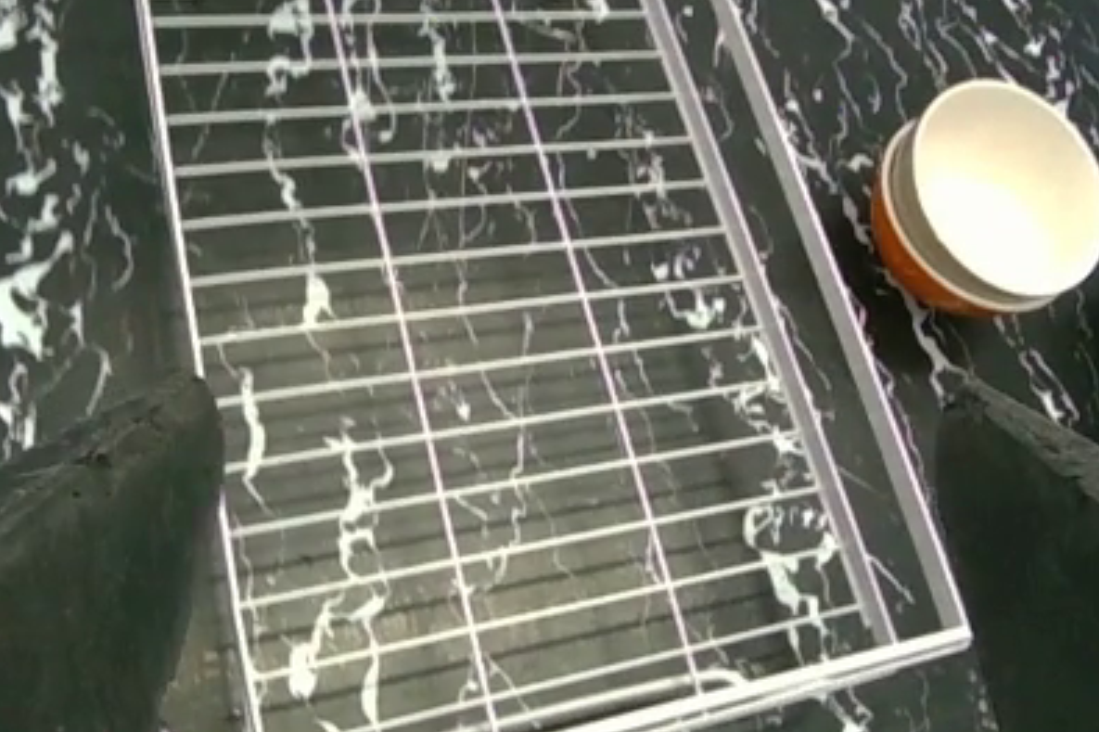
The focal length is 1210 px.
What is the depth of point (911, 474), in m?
0.554
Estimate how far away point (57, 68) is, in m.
0.562
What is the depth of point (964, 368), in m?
0.649
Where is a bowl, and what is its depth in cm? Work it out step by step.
Position in the image: (1003, 182)
Edges: (926, 108), (1089, 271)
Span in the image = sqrt((1089 - 926)^2 + (271 - 108)^2) = 231 px
Actual span ≈ 11.6 cm
Depth = focal length * actual span / span in the image = 1210 * 11.6 / 231 = 60.8 cm
